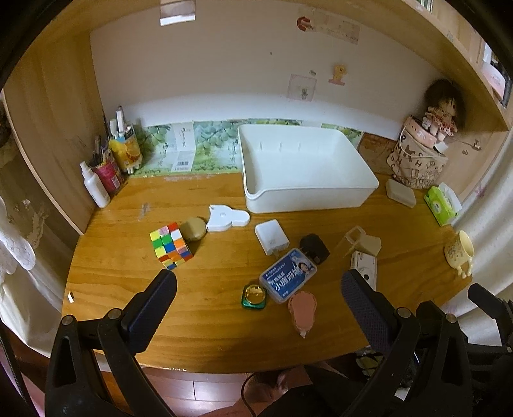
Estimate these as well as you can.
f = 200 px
Suppose the frame gets spun around a half turn. Would the black plug then be to the right or left of the colour cube at pixel (x=171, y=245)?
a) left
b) right
a) left
If the pink tape dispenser were stacked directly on top of the colour cube at pixel (x=171, y=245), which way would the pink tape dispenser have to shift sideways in the image: left or right?
a) left
b) right
a) left
